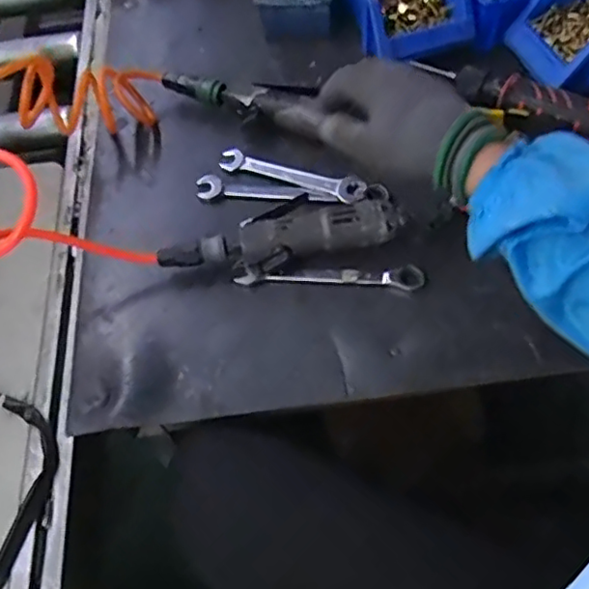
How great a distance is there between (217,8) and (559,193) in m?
0.61

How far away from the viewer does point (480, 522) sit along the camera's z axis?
105.1cm

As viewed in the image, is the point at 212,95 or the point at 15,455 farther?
the point at 212,95

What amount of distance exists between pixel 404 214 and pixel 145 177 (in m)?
0.28

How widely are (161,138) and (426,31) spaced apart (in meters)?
0.32

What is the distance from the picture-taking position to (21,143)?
0.76 metres

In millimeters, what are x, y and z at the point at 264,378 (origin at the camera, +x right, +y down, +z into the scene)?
(-26, 72, 520)

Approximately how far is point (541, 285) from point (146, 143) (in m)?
0.47

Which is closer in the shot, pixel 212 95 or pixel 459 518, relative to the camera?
pixel 212 95

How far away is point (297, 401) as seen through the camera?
0.51 m

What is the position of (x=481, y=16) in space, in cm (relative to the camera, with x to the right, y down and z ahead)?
(20.8, -30.8, 67.7)

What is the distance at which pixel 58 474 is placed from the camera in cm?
50.4

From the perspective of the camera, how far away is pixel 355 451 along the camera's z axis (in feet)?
3.64

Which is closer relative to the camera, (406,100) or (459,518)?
(406,100)

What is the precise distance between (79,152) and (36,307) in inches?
8.01

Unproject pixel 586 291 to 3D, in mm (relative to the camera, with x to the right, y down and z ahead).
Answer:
(186, -2, 388)

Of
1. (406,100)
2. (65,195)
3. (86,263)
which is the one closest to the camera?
(406,100)

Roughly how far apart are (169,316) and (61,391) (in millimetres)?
113

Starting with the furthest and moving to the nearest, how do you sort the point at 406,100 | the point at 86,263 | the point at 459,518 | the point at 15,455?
the point at 459,518, the point at 86,263, the point at 15,455, the point at 406,100

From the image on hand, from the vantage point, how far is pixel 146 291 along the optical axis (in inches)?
22.74

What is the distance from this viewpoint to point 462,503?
1.06 m

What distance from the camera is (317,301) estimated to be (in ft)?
1.82

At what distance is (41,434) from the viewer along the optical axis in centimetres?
51.8
